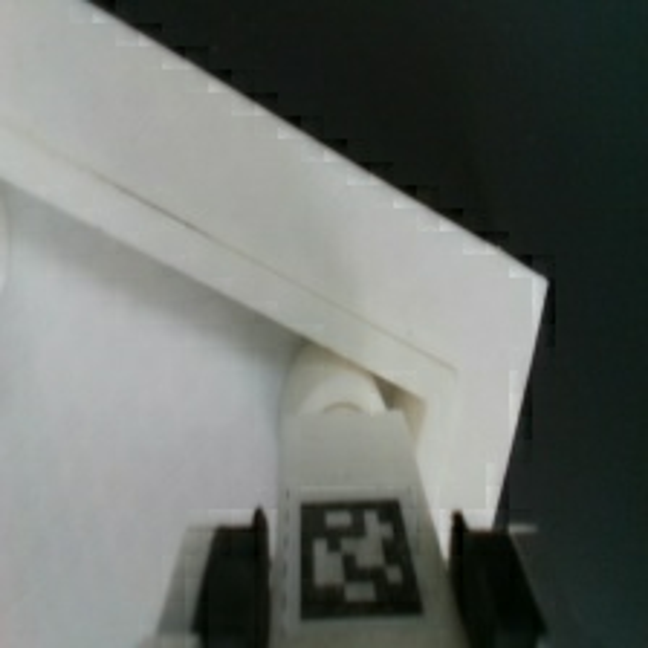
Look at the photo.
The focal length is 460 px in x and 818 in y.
(1) which one is more distant the spot at pixel (x=244, y=435) or the spot at pixel (x=493, y=383)
1: the spot at pixel (x=244, y=435)
2: the spot at pixel (x=493, y=383)
Solution: 1
(2) What's the 3D distance the spot at pixel (x=33, y=357) to the spot at pixel (x=446, y=30)?
1: 5.4 inches
2: 9.3 inches
Solution: 1
(3) Identify the one closer to the camera: the spot at pixel (x=446, y=30) or the spot at pixel (x=322, y=218).
1: the spot at pixel (x=446, y=30)
2: the spot at pixel (x=322, y=218)
Solution: 2
(4) Less than 3 inches from the camera: is that where the spot at pixel (x=114, y=525) is?
1: No
2: Yes
Solution: 1
